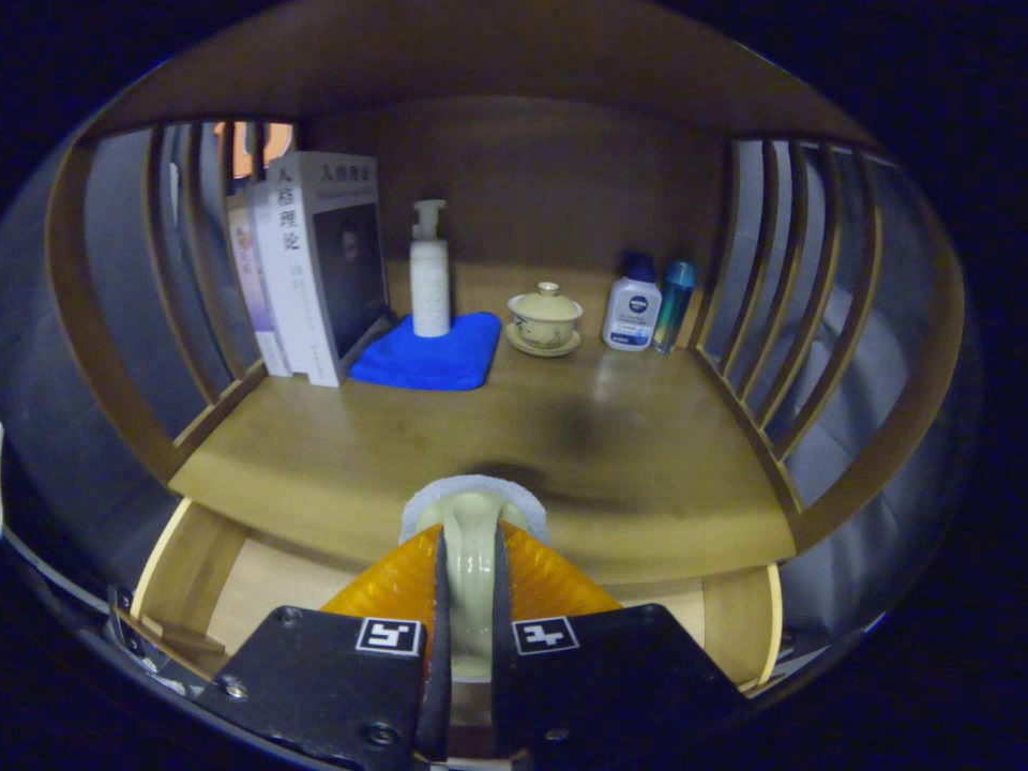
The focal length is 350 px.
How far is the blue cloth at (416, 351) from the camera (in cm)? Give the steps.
Physical span: about 13.7 cm
Edge pixels: (364, 351), (494, 351)
Apparent span = 494 - 364 = 130 px
Distance = focal length * physical span / apparent span = 350 * 13.7 / 130 = 36.9 cm
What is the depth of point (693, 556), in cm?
16.9
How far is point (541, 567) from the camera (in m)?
0.10
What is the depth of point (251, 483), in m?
0.22
